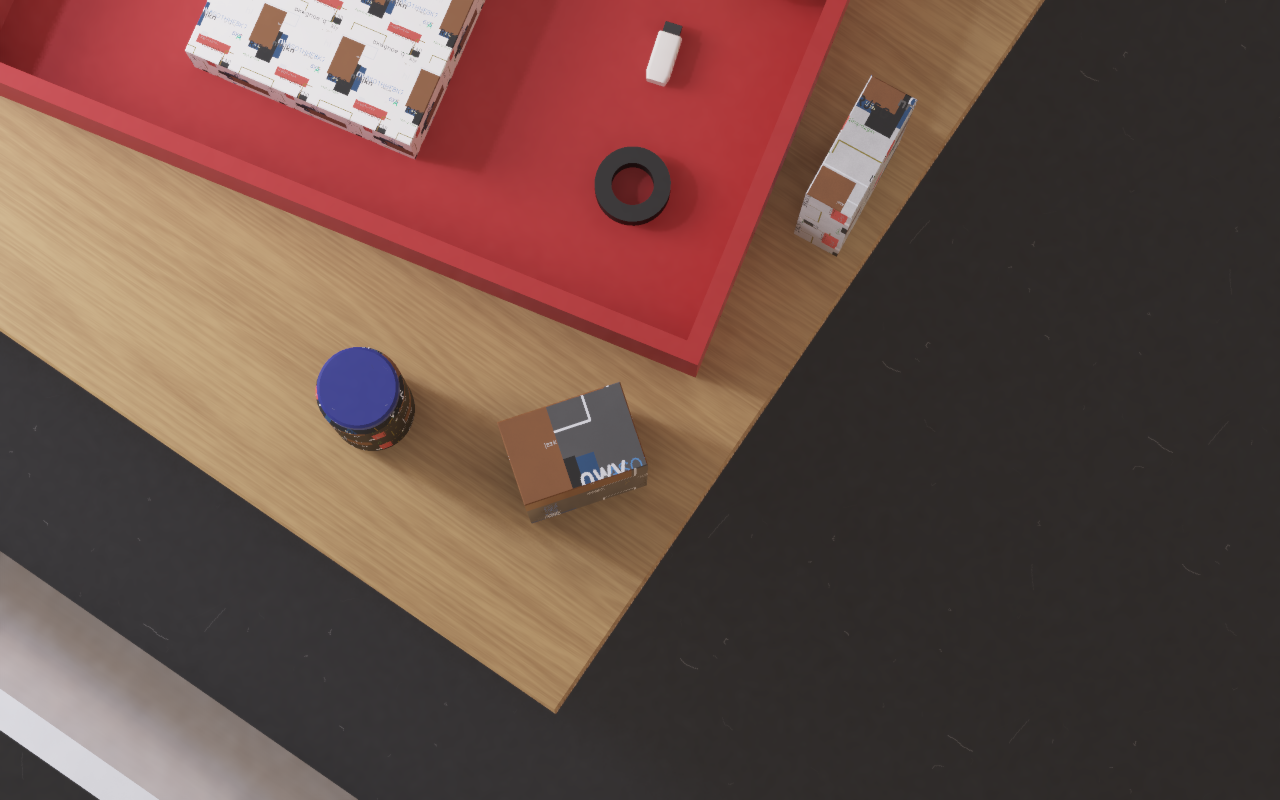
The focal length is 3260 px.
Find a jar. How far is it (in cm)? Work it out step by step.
Pixel: (365, 398)
Edges: (329, 421), (402, 376)
Apparent size = √((402 − 329)² + (421 − 376)²) = 86 px
Physical size ≈ 6.0 cm
Depth = focal length × physical size / apparent size = 3260 × 6.0 / 86 = 227.4 cm
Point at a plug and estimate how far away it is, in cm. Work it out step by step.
Pixel: (664, 54)
Edges: (654, 83), (674, 23)
Apparent size = √((674 − 654)² + (83 − 23)²) = 63 px
Physical size ≈ 4.9 cm
Depth = focal length × physical size / apparent size = 3260 × 4.9 / 63 = 253.6 cm
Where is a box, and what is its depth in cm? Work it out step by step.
Pixel: (574, 452)
Edges: (514, 472), (636, 432)
Apparent size = √((636 − 514)² + (472 − 432)²) = 128 px
Physical size ≈ 8.9 cm
Depth = focal length × physical size / apparent size = 3260 × 8.9 / 128 = 226.7 cm
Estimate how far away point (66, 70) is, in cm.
246.4
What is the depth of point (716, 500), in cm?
325.3
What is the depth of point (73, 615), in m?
3.04
